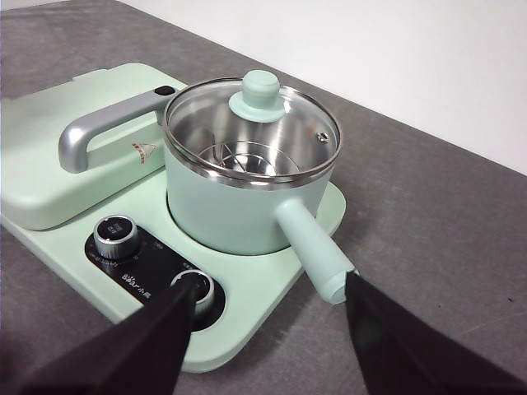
Aligning the TCP with the lid at [215, 129] requires a shift to the left.
The approach-axis offset between the TCP and the knob at [116, 234] is 16.7 cm.
For the fingertips to be even with the lid at [215, 129], the arm must advance 26.1 cm.
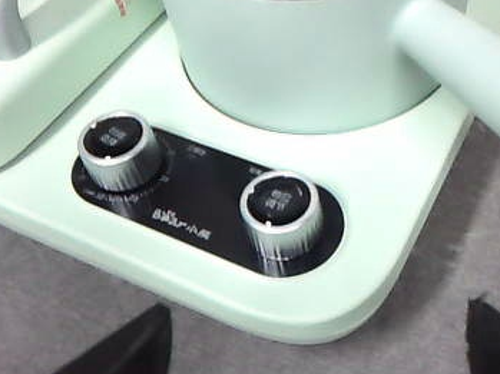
Aligning the TCP with the knob at [121, 152] requires a shift to the left.
The approach-axis offset between the TCP and the knob at [121, 152] is 16.6 cm.
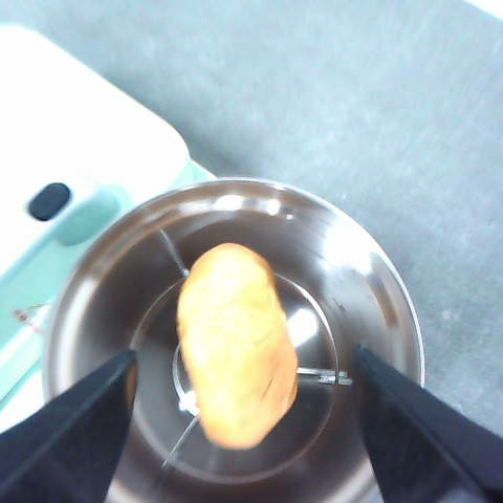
The approach-axis offset between the TCP and the potato is 6.4 cm.
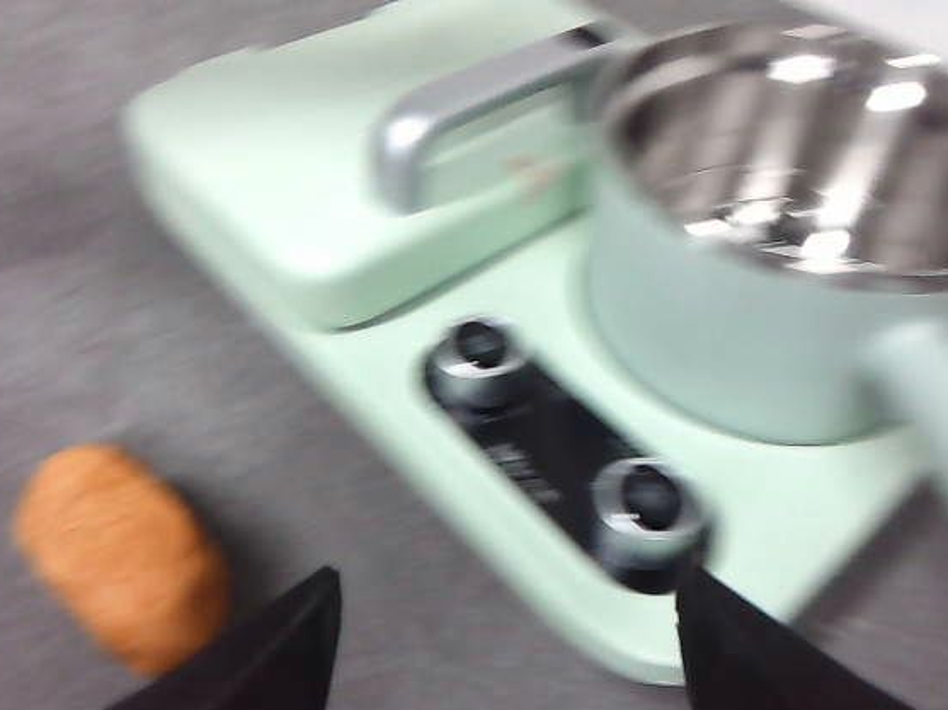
The approach-axis offset between the TCP and the knob at [480, 373] is 16.2 cm.
